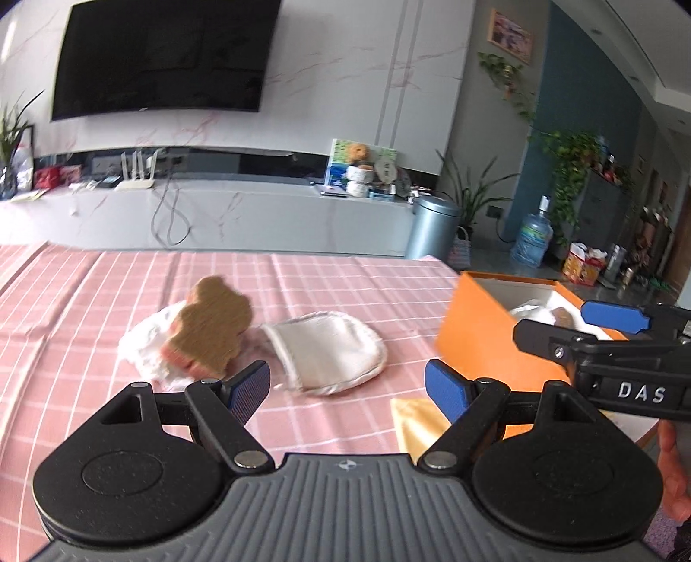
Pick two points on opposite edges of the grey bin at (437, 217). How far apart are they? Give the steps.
Actual size ~ 22.7 cm
Edges: (413, 226), (456, 234)
Size in pixels = sqrt((456 - 413)**2 + (234 - 226)**2) = 44 px
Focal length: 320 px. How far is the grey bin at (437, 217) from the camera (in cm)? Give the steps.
Depth = focal length * actual size / size in pixels = 320 * 22.7 / 44 = 165.1 cm
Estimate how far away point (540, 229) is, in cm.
210.8
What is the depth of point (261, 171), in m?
1.591
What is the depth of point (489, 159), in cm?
196.8
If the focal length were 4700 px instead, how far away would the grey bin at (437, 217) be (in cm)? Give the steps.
Depth = focal length * actual size / size in pixels = 4700 * 22.7 / 44 = 2424.8 cm
